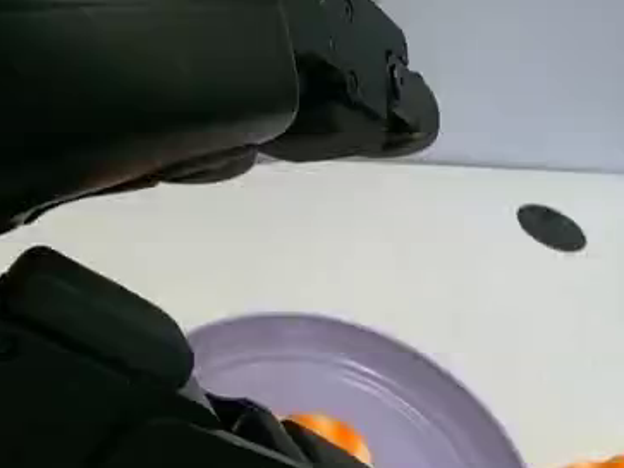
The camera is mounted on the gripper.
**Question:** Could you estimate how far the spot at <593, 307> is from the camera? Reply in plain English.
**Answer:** Somewhere near 44.6 cm.

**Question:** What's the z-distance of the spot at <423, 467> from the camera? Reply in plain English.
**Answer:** It's 30.6 cm away.

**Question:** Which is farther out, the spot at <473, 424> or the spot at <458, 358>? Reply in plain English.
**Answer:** The spot at <458, 358> sits farther back.

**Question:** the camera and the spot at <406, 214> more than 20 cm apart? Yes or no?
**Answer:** yes

